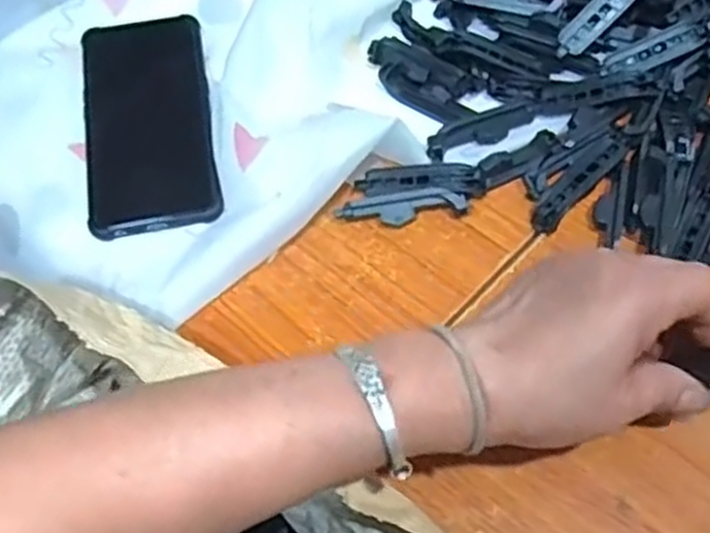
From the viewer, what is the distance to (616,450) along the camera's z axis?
0.375 meters

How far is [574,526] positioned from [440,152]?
0.739 feet

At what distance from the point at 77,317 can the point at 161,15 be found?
0.250m

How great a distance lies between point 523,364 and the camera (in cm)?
30.5

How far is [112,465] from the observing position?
0.272 metres

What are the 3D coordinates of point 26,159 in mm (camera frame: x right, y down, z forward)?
(-194, -64, 485)

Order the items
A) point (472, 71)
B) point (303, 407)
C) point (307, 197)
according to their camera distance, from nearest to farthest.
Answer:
point (303, 407) < point (307, 197) < point (472, 71)

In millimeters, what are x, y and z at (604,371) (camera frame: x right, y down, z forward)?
(99, 42, 307)

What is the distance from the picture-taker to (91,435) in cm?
28.0

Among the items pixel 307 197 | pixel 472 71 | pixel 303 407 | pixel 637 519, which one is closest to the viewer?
pixel 303 407

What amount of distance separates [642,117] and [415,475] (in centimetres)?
25.3

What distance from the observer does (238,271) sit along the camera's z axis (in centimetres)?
43.7

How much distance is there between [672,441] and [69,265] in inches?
13.26

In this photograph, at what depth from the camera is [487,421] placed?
0.997 feet

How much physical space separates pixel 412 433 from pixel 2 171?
32.3 cm

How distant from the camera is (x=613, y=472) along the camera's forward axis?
0.370 m

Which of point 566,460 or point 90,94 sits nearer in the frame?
point 566,460

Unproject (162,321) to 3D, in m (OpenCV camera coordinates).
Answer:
(-0.102, 0.029, 0.428)

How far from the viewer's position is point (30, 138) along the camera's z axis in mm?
486

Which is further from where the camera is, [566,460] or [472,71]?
[472,71]

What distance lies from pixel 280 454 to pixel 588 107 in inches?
11.53

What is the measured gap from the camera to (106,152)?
48.4cm

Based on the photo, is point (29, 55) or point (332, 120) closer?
point (332, 120)
